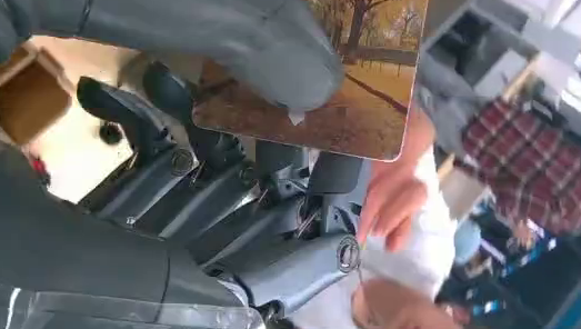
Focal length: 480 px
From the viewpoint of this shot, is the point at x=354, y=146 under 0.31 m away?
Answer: Yes.
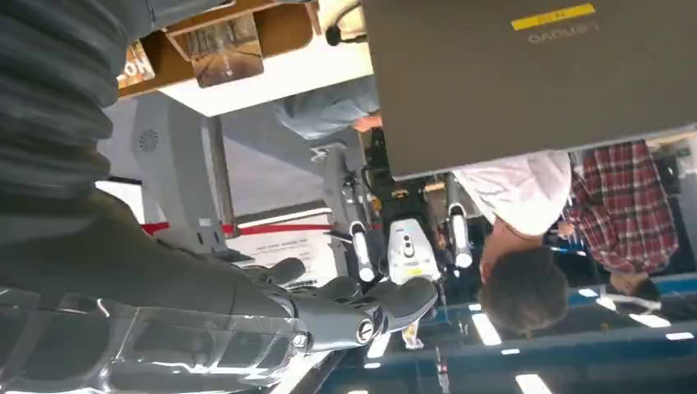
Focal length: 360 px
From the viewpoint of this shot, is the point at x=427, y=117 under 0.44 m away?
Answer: Yes.
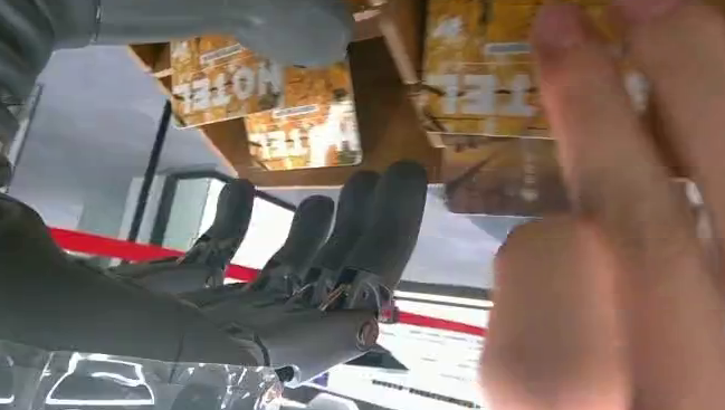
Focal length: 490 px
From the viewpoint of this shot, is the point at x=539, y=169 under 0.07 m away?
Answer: No.
